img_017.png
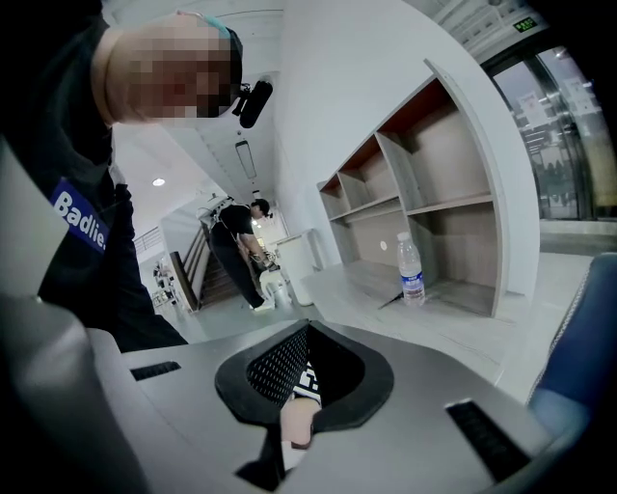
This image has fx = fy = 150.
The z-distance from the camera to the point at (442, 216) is thirty-six centimetres.
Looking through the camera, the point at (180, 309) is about two hundred twenty-seven centimetres away.
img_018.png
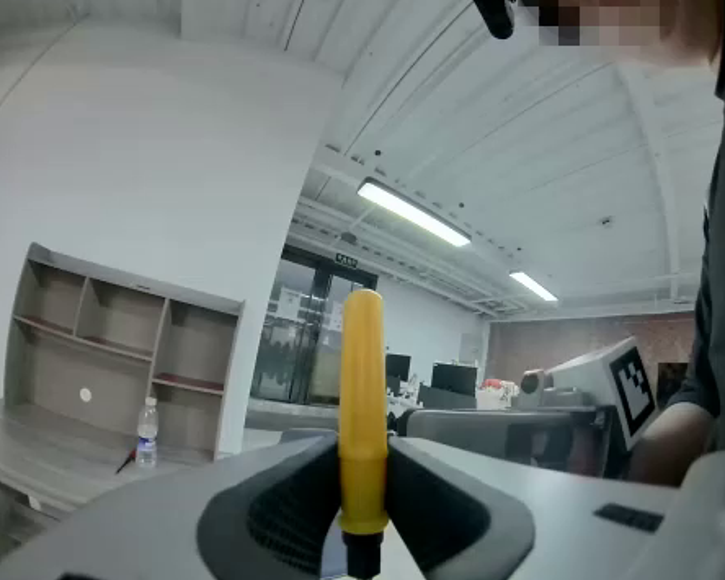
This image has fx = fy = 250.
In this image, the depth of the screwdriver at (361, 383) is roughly nine centimetres.
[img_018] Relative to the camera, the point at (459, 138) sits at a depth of one hundred sixty-four centimetres.
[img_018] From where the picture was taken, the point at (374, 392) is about nine centimetres away.
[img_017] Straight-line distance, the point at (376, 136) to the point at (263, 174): three hundred fifty-five centimetres.
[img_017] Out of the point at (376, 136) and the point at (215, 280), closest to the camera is the point at (376, 136).
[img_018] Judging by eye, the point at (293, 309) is three hundred forty-eight centimetres from the camera.
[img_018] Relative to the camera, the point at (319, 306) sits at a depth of three hundred sixty-six centimetres.
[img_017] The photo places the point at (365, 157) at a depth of fifty-four centimetres.
